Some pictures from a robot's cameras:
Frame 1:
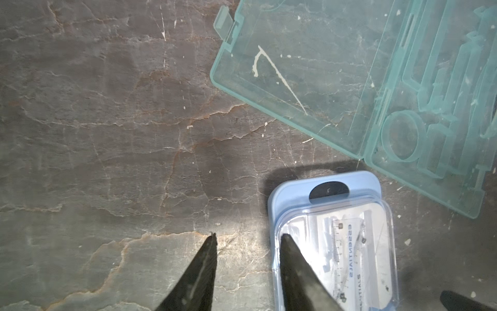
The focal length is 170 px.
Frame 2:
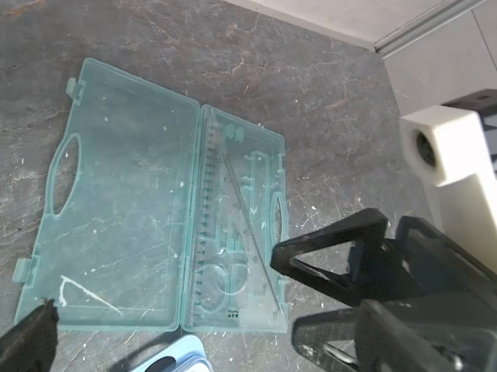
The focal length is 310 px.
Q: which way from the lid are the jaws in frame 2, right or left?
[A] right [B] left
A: [A]
